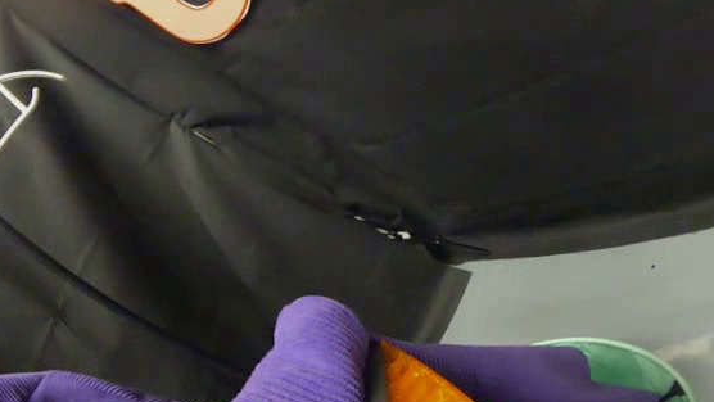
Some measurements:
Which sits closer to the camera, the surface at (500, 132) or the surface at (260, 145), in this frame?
the surface at (500, 132)
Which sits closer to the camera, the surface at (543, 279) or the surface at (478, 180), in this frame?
the surface at (478, 180)
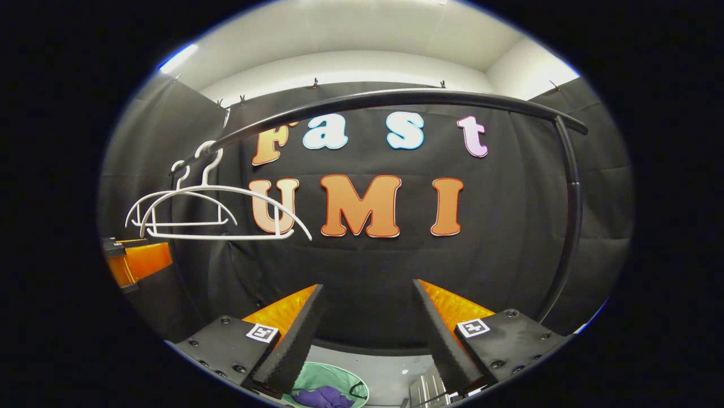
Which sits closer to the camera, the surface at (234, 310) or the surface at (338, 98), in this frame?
the surface at (338, 98)
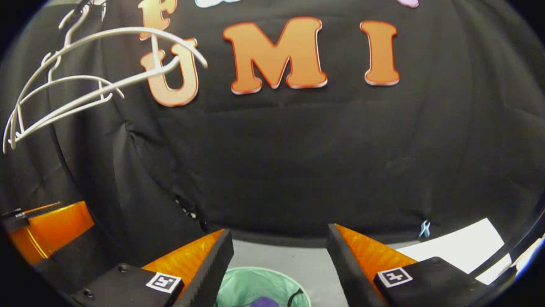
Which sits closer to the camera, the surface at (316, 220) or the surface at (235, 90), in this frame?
the surface at (235, 90)
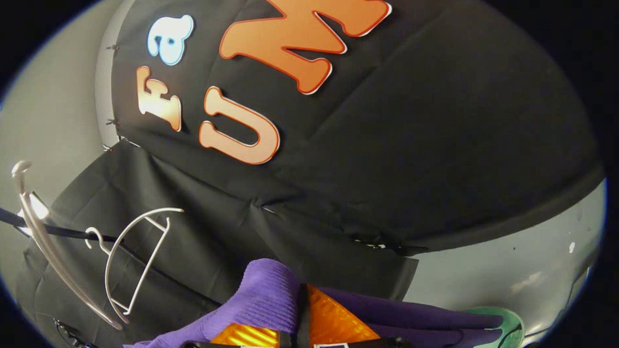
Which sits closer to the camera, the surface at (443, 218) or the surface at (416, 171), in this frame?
the surface at (416, 171)
